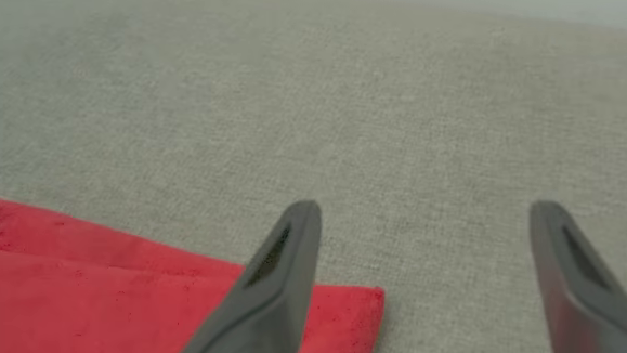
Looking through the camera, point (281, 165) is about 29.6 cm away.
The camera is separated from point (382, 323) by 22.2 cm.
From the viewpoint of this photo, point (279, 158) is 30.0 cm away.
